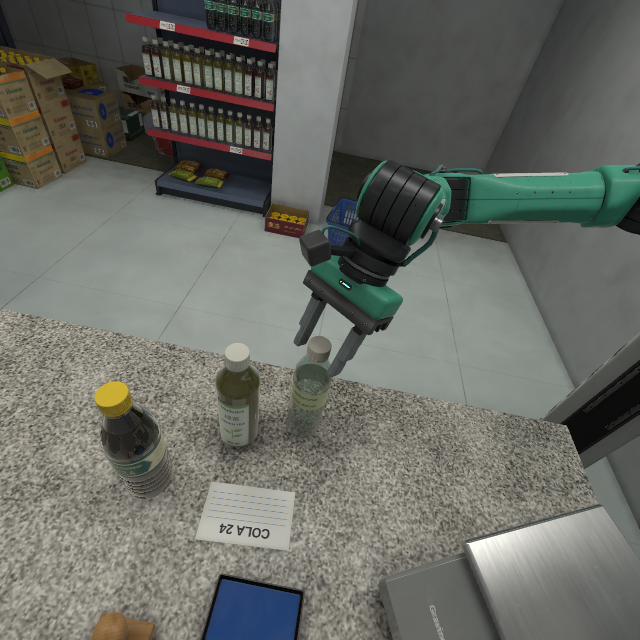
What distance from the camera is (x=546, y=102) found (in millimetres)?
2983

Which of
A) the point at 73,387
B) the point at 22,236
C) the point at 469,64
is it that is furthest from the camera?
the point at 469,64

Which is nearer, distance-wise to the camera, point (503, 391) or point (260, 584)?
point (260, 584)

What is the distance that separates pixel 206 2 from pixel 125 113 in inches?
75.47

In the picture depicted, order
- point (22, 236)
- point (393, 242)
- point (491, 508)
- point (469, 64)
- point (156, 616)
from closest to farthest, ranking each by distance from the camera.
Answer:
point (393, 242), point (156, 616), point (491, 508), point (22, 236), point (469, 64)

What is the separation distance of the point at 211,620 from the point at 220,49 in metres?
3.067

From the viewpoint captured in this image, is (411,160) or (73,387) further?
(411,160)

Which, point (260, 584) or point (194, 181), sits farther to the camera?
point (194, 181)

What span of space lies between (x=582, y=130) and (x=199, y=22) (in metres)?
2.657

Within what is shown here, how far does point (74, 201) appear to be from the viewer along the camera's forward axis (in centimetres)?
261.0

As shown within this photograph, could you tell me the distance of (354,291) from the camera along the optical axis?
40.0 cm

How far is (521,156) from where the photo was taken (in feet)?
10.592

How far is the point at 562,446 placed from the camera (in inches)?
26.20

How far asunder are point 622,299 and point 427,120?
2880mm

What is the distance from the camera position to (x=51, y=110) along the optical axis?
8.592 feet

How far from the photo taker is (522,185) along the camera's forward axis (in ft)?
2.131

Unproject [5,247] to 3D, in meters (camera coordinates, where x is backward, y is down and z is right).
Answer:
(-2.149, -0.442, -1.918)

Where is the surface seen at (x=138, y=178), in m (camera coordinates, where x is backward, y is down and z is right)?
(-2.997, -1.203, -1.544)

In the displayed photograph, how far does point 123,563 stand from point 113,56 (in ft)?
16.432

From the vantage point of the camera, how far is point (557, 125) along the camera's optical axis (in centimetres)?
274.5

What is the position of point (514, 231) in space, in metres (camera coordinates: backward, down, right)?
(-3.073, -0.772, 1.696)

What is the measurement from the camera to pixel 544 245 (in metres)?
2.590

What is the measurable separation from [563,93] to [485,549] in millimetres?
3543
